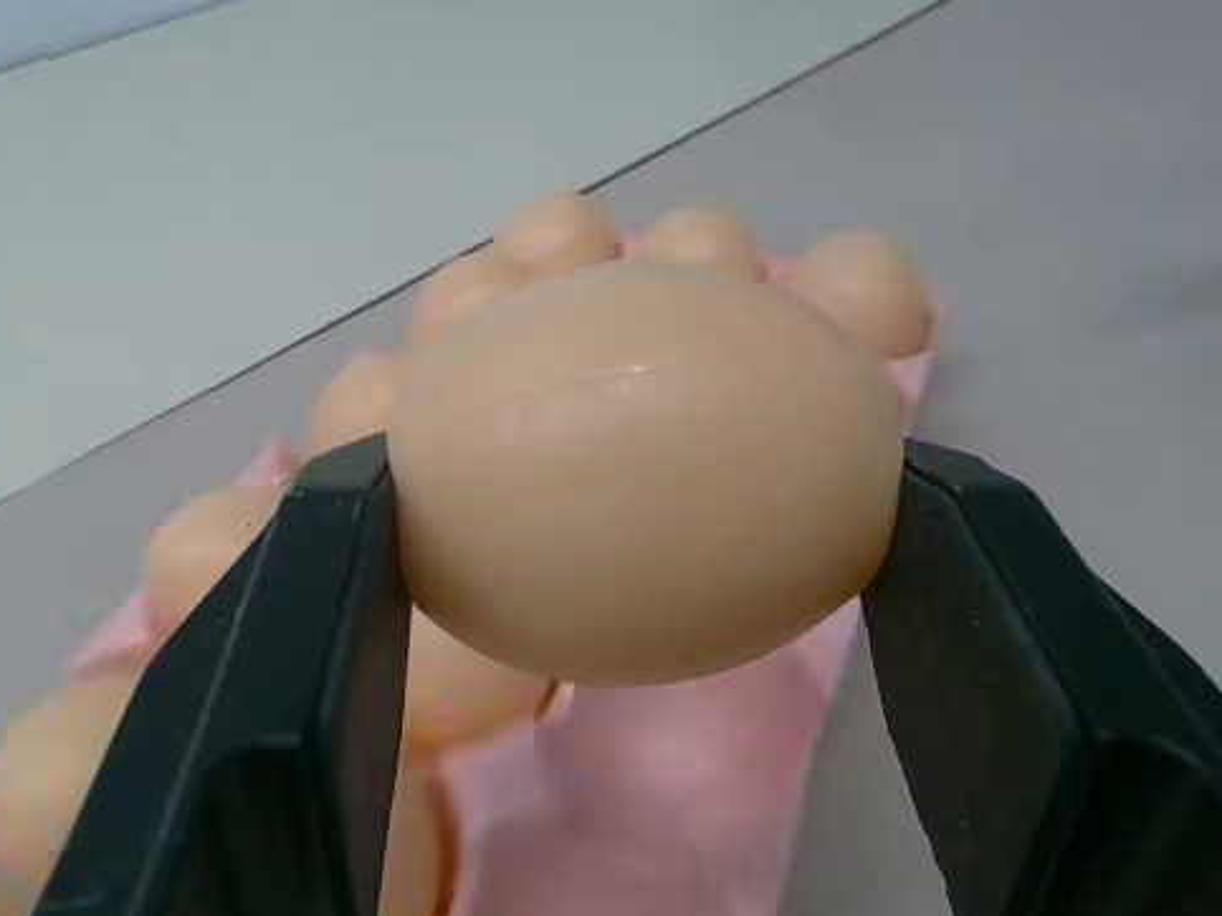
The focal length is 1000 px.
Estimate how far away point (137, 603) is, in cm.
19.5
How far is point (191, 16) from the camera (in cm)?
63.8
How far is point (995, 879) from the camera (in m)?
0.07
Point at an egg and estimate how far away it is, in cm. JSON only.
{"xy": [643, 456], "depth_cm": 7.9}
